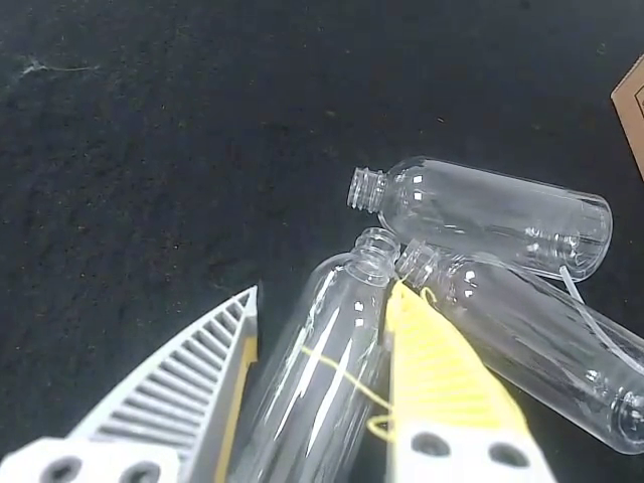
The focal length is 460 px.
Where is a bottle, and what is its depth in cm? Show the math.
Location: (539, 226)
Opposite edges: (350, 186), (608, 244)
Size in pixels = sqrt((608 - 350)^2 + (244 - 186)^2) = 264 px
Physical size ≈ 11.3 cm
Distance = focal length * physical size / size in pixels = 460 * 11.3 / 264 = 19.7 cm
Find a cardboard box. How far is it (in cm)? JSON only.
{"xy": [627, 96], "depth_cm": 30.9}
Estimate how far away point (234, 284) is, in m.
0.202
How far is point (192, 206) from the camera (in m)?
0.221
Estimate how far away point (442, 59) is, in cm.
30.9
